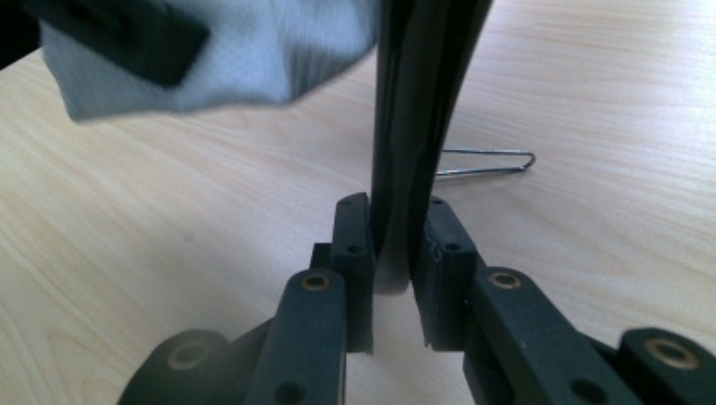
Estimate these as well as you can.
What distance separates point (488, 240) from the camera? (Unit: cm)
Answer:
18.0 centimetres
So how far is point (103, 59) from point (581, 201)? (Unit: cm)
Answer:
20.6 centimetres
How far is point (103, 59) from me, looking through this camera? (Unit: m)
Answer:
0.107 metres
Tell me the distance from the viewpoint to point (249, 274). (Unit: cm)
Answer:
19.2 centimetres
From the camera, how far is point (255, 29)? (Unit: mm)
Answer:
105 millimetres
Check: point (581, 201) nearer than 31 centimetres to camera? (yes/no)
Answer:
Yes
